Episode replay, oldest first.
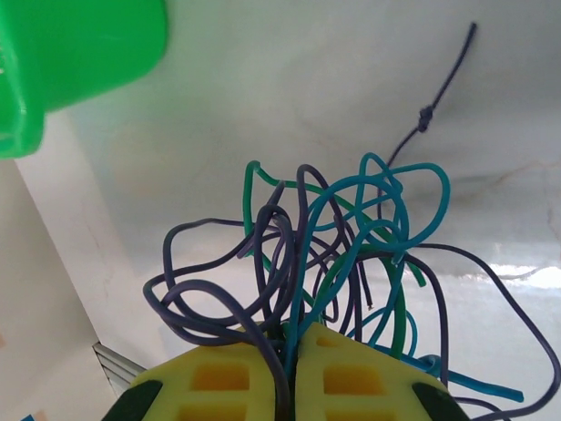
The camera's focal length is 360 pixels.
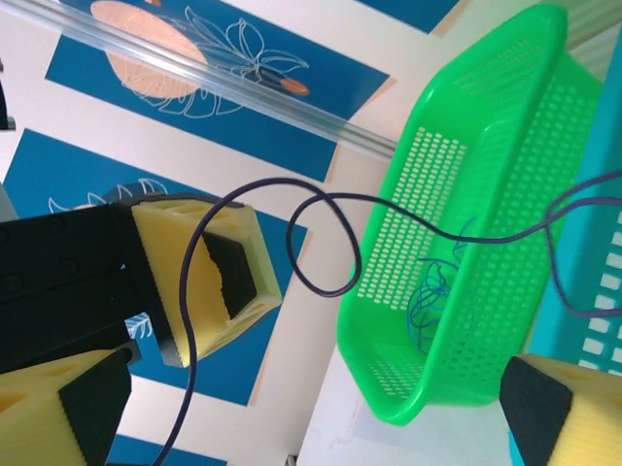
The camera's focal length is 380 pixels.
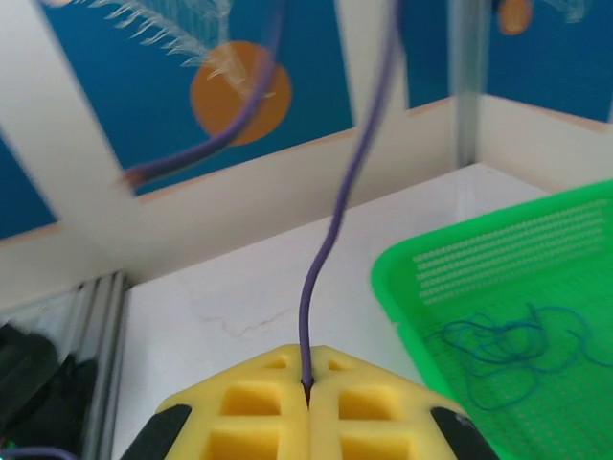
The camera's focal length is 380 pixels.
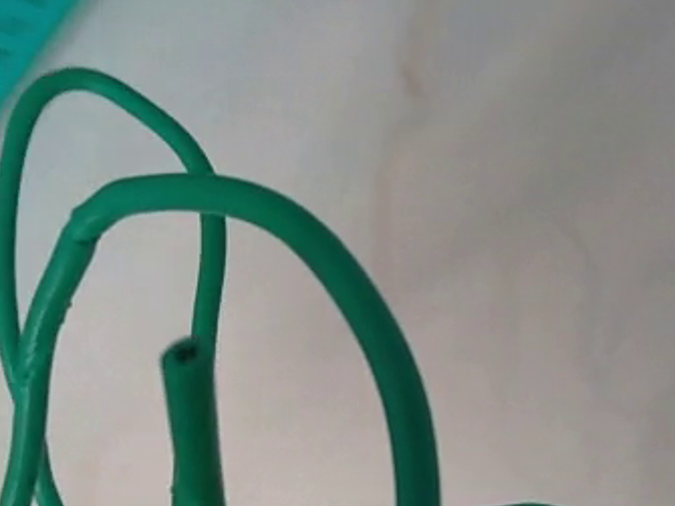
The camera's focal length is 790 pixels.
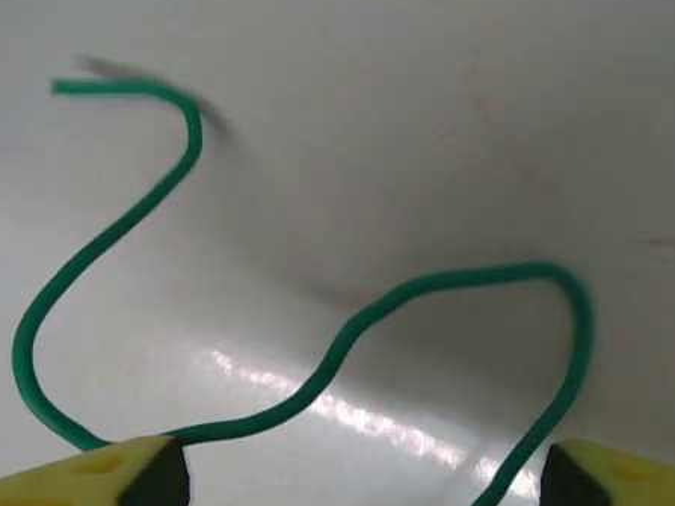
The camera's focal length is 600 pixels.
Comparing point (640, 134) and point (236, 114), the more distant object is point (236, 114).
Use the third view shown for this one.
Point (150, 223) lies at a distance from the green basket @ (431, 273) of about 48 centimetres.
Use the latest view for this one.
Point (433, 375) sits 12 centimetres from the camera.
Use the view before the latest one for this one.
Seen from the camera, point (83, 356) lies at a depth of 22 centimetres.
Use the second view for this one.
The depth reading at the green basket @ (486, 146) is 48 centimetres.
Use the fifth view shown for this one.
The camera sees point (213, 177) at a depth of 13 centimetres.
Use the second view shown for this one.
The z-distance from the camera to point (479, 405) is 34 centimetres.
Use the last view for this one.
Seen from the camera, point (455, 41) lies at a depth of 11 centimetres.
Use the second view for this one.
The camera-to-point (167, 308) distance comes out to 13 centimetres.
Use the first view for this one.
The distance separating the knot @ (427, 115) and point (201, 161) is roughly 15 centimetres.
